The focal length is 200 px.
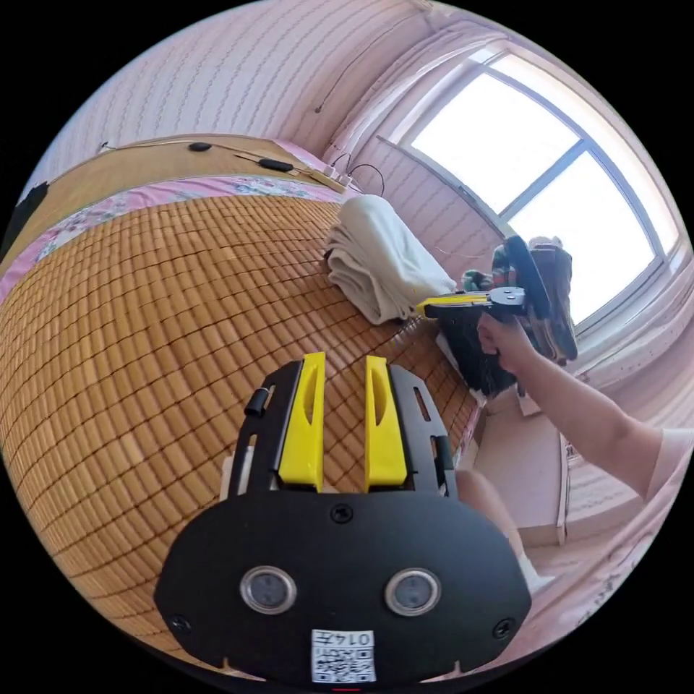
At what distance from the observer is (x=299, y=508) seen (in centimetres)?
4.6

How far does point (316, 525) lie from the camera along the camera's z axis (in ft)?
0.14

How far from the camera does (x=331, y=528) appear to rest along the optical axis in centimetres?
4.2

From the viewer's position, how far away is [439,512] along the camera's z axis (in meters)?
0.04

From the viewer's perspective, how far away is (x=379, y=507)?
0.05 meters

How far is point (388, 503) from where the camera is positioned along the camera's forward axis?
4.8 centimetres

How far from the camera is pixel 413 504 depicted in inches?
1.86

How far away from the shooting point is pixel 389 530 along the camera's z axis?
0.136 feet
